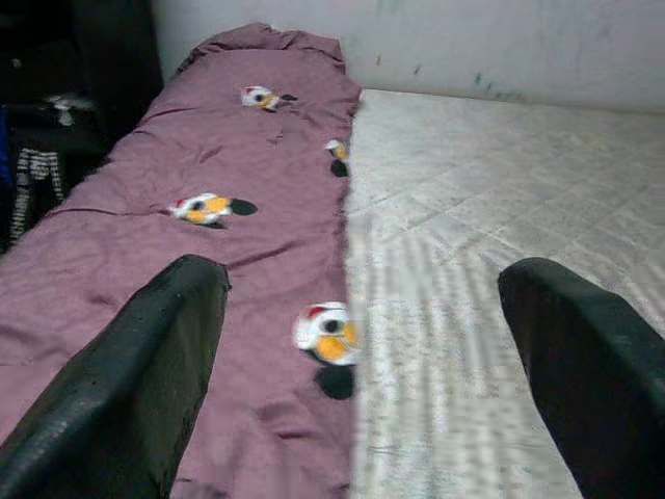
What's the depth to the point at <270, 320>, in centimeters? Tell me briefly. Along the camera's viewing axis, the point at <270, 320> is 52.0 cm out.
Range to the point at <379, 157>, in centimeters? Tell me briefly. Seen from the camera, the point at <379, 157> lies at a depth of 93.5 cm.
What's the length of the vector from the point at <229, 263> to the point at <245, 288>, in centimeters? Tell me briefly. A string stretched from the point at <229, 263> to the point at <245, 288> would measure 5.3 cm.
